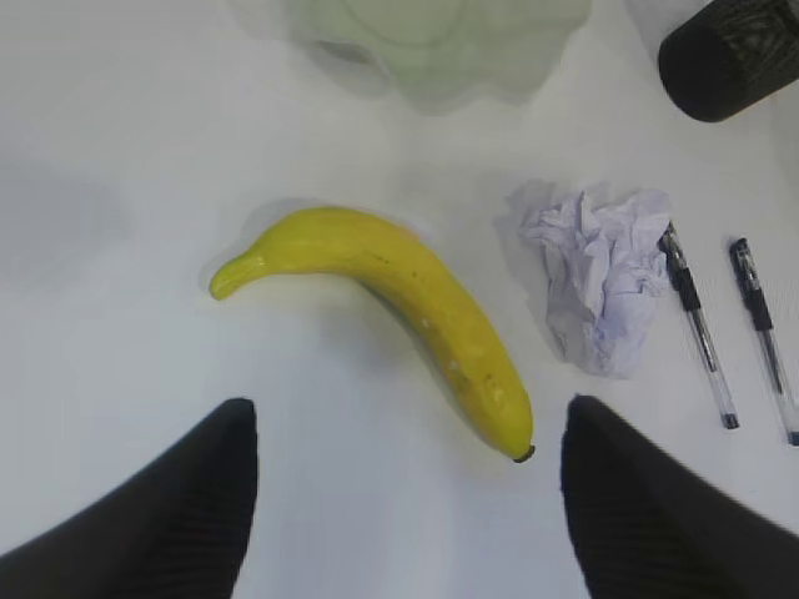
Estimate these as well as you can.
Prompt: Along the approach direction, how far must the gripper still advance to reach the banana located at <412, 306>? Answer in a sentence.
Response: Projected onto the approach axis, the distance from the fingertips to the banana located at <412, 306> comes to 195 millimetres.

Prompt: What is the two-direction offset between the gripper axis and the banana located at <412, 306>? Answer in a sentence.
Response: The sideways and vertical offset from the gripper's axis to the banana located at <412, 306> is 3 millimetres right and 56 millimetres down.

